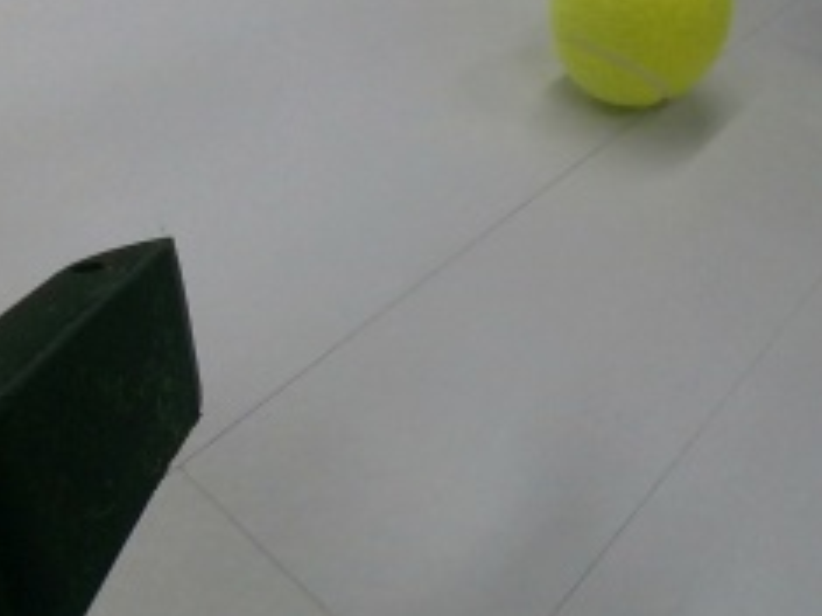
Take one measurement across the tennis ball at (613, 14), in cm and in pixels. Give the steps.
Actual size ≈ 6.2 cm
Opposite edges: (550, 14), (729, 14)
Size in the image = 729 − 550 = 179 px
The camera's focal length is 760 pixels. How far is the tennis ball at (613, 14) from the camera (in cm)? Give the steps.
Distance from the camera = focal length × actual size ÷ size in the image = 760 × 6.2 ÷ 179 = 26.3 cm
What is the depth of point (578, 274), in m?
0.23
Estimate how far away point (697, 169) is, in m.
0.27
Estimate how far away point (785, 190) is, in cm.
26.8
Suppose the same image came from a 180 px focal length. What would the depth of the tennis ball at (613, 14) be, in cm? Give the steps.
Distance from the camera = focal length × actual size ÷ size in the image = 180 × 6.2 ÷ 179 = 6.2 cm
